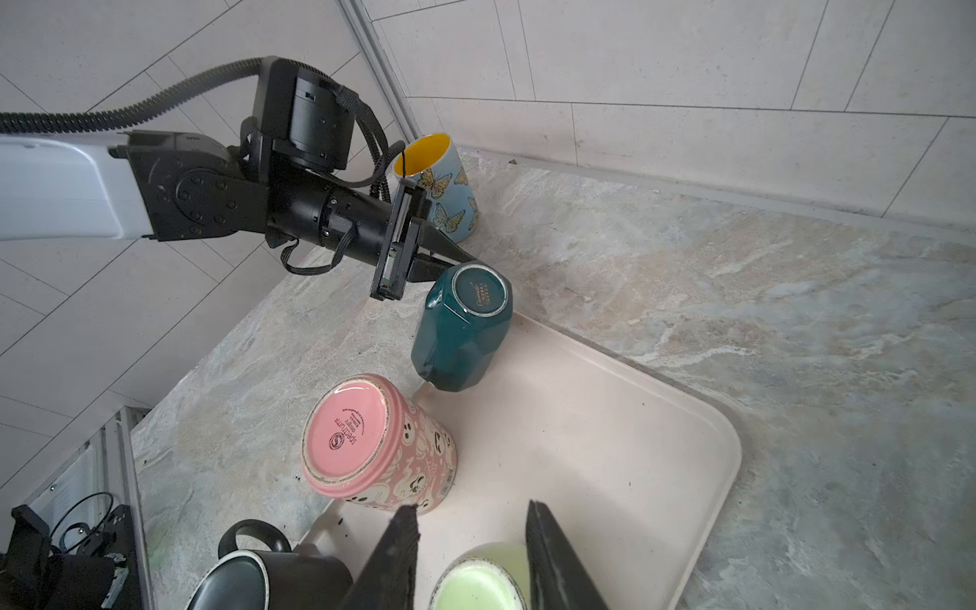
In comparison to the pink mug at 377,454, how is the butterfly mug at 435,168 placed relative to the camera: closer or farther?

farther

Someone wants to drag the beige tray at 571,430 to the pink mug at 377,454. Do they drag it right or left in the picture?

left

Up or down: where is the pink mug at 377,454 in the image relative to the butterfly mug at 435,168?

down

i want the beige tray at 571,430 where the butterfly mug at 435,168 is. how far left/right, up/down and forward/back in camera terms?

left: 134 mm / up: 270 mm / forward: 110 mm

